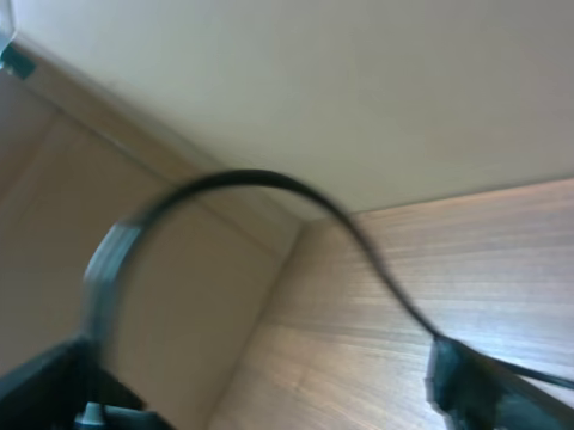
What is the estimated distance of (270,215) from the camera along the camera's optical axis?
3.205ft

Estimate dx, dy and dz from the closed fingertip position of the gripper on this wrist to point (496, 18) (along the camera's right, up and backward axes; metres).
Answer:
(0.200, 0.218, -0.272)

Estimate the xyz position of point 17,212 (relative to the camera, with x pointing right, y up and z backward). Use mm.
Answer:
(-545, 6, -752)

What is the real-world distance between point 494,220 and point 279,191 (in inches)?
19.07

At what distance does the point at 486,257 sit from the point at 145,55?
24.47 inches

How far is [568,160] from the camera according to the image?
0.479m

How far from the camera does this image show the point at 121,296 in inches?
31.65

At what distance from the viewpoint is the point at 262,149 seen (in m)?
0.776

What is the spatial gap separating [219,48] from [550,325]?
541mm

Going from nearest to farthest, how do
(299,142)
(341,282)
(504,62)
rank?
1. (504,62)
2. (299,142)
3. (341,282)

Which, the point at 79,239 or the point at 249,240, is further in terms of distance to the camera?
the point at 249,240

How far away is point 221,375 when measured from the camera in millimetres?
873

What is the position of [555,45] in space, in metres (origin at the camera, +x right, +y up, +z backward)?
(0.248, 0.157, -0.368)

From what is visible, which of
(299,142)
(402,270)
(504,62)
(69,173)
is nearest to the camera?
(504,62)

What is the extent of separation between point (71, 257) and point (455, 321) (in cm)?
71.9

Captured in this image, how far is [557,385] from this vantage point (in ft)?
1.267

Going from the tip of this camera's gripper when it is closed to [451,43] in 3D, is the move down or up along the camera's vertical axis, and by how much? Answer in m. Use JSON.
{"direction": "up", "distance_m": 0.213}

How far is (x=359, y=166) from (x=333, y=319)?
0.279 metres

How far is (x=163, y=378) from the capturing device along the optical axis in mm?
813

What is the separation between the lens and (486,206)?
22.62 inches

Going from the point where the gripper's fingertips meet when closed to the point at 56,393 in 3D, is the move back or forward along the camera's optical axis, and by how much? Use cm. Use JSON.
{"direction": "back", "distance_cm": 1.9}

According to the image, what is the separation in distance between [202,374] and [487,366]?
871mm

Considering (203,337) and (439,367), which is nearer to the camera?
(439,367)

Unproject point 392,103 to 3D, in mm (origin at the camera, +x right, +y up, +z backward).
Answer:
(139, 147, -517)

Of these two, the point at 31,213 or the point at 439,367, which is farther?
the point at 31,213

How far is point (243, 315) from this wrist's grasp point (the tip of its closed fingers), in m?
0.851

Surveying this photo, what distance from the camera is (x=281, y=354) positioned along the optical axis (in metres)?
0.775
